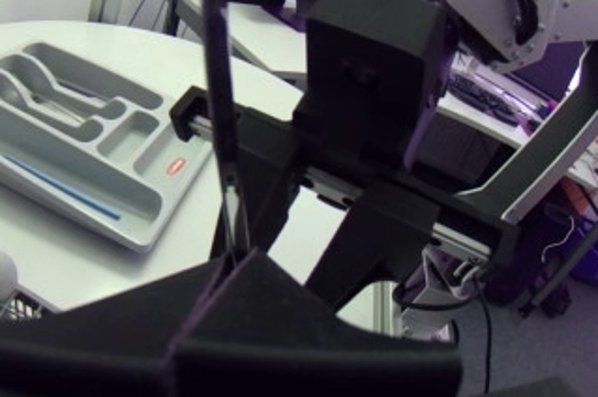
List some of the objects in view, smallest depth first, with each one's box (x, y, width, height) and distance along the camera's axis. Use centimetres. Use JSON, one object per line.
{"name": "black keyboard", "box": [448, 75, 71, 50], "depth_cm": 145.9}
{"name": "black computer monitor", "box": [510, 43, 75, 58], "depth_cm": 160.2}

